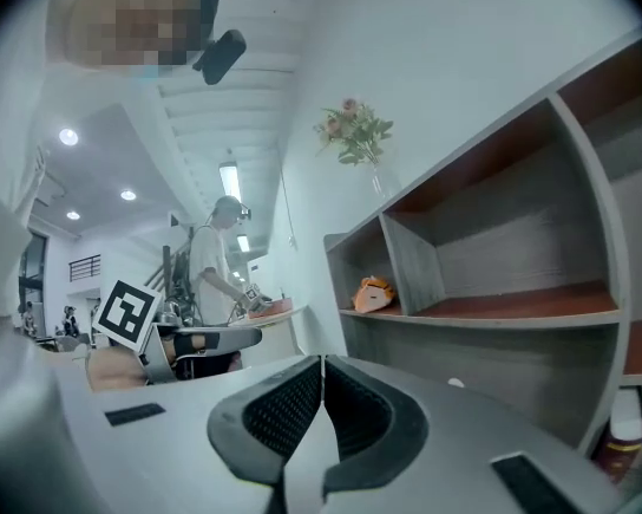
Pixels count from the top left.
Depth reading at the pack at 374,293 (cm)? about 45.4cm
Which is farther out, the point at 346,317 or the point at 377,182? the point at 346,317
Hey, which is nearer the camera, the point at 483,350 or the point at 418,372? the point at 483,350
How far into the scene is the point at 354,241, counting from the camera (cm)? about 54.6cm
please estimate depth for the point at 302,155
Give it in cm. about 116.2cm
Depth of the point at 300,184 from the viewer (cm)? about 128.5cm
